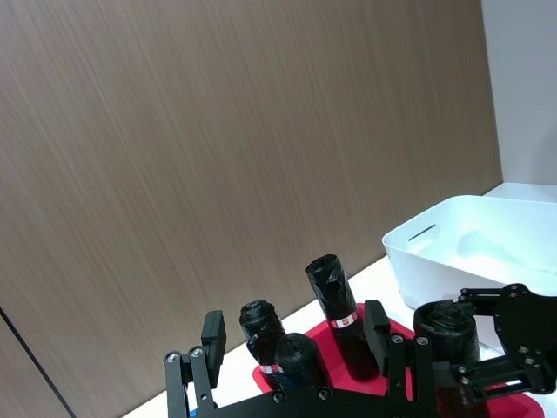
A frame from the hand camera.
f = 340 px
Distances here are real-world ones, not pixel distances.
Distance from the spot at pixel (x=493, y=349) to the spot at pixel (x=512, y=87)? Answer in a sentence.

The Euclidean distance from the spot at pixel (x=512, y=87) to the spot at pixel (x=493, y=349) measures 601 mm.

How far is the spot at pixel (x=448, y=246) to the spot at pixel (x=68, y=78)? Answer in a sentence.

As the crow flies, the spot at pixel (x=448, y=246) to the spot at pixel (x=68, y=78) is 638 mm.

Guess how far the spot at pixel (x=512, y=87) is from the lens. Answer in a sentence.

The range from the camera to the spot at pixel (x=512, y=87) is 752 mm.

What distance is the spot at pixel (x=448, y=246) from the camera at? Answer in a sentence.

The range from the camera to the spot at pixel (x=448, y=246) is 602 mm.

At what distance from the camera does the spot at pixel (x=493, y=349) appear? Answer in a sentence.

From the look of it, the spot at pixel (x=493, y=349) is 429 mm from the camera.

How far from the camera would you say the spot at pixel (x=30, y=265) is? Tell me briefly.

The spot at pixel (x=30, y=265) sits 440 mm from the camera.

Of the spot at pixel (x=68, y=78) and the spot at pixel (x=484, y=263), which is a longer way from the camera? Answer in a sentence.

In terms of distance to the camera, between the spot at pixel (x=68, y=78) and the spot at pixel (x=484, y=263) the larger belongs to the spot at pixel (x=484, y=263).

What's the depth of the spot at pixel (x=192, y=171) in this frame? Answer in a sentence.

From the look of it, the spot at pixel (x=192, y=171) is 520 mm from the camera.

